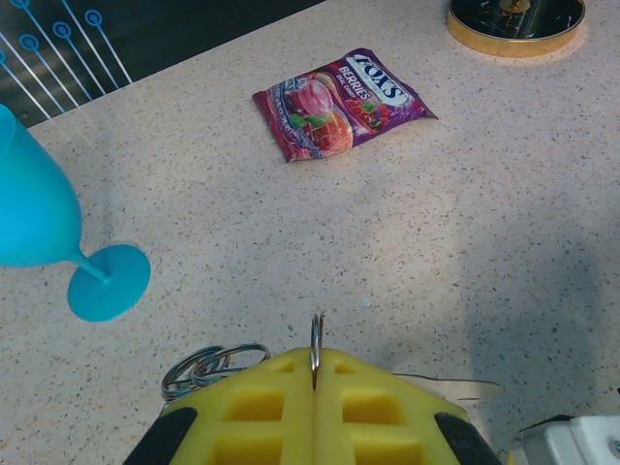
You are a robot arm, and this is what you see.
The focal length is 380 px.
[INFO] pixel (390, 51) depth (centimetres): 47
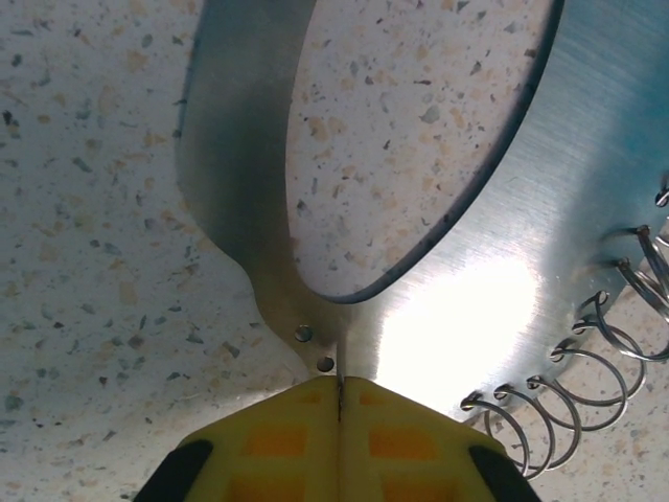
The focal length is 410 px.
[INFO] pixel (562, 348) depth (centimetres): 11
